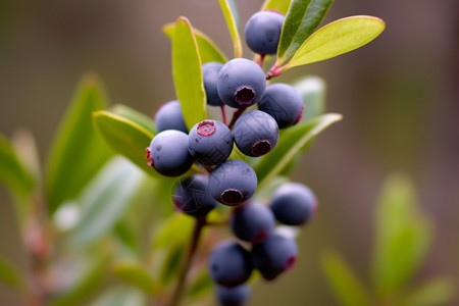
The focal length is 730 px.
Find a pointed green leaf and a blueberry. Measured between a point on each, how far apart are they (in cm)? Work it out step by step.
Pointed green leaf: pixel (77, 145), depth ≈ 19.7 cm
Blueberry: pixel (241, 83), depth ≈ 13.2 cm
Offset in the image plane ≈ 4.5 cm
Depth offset = 19.7 - 13.2 = 6.5 cm
Distance = sqrt(offset in the image plane^2 + depth offset^2) = sqrt(4.5^2 + 6.5^2) = 7.9 cm
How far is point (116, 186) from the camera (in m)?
0.21
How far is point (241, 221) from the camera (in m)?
0.15
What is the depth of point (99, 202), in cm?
20.6
